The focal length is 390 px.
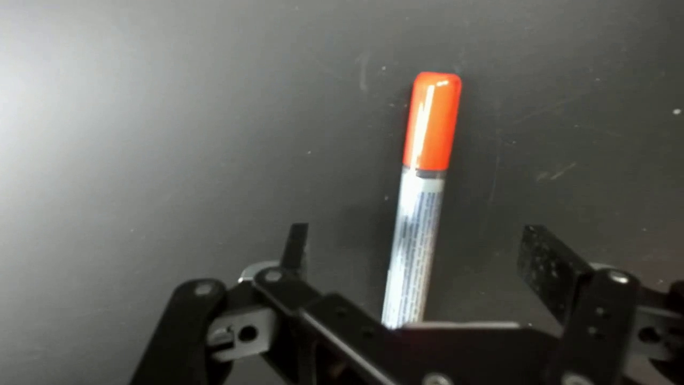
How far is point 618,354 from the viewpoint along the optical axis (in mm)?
78

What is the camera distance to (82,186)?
18.0 centimetres

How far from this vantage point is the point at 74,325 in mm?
203

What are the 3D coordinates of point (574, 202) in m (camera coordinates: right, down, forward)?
(0.101, 0.004, 0.172)

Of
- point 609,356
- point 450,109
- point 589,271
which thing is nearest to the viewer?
point 609,356

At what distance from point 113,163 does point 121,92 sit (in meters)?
0.03

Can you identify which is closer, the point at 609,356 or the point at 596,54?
the point at 609,356

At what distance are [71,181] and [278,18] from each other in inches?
4.70

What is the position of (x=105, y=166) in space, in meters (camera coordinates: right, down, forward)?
(-0.107, -0.013, 0.176)

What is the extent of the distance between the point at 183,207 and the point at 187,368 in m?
0.11

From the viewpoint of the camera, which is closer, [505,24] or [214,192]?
[505,24]

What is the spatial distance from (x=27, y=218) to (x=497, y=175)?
21.8 centimetres

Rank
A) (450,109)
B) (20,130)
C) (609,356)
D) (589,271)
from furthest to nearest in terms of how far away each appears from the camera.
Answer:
1. (20,130)
2. (450,109)
3. (589,271)
4. (609,356)

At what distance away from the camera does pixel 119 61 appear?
162mm

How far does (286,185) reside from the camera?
0.18 m

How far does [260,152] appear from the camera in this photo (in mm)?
172

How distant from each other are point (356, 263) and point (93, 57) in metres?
0.14

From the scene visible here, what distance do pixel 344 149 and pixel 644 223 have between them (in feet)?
0.45

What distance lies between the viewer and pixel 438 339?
0.09 m

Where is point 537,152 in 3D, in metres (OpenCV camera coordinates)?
(0.082, -0.018, 0.166)

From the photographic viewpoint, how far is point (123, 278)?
0.19 meters

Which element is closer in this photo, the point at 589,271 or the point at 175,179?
the point at 589,271

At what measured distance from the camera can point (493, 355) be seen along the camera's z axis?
0.09m
